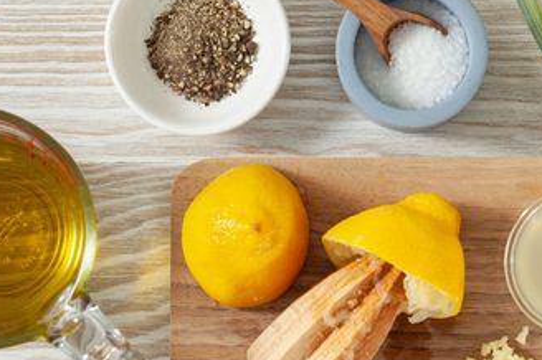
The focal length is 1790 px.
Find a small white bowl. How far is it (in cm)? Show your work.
Pixel: (157, 0)
Opposite edges: (108, 18), (286, 66)
Size in pixels = sqrt((286 - 108)^2 + (66 - 18)^2) = 184 px
Physical size: about 8.4 cm
Distance from the camera = focal length * physical size / size in pixels = 1790 * 8.4 / 184 = 81.7 cm
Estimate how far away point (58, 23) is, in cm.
84.1
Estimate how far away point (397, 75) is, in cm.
82.2
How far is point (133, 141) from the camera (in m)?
0.839
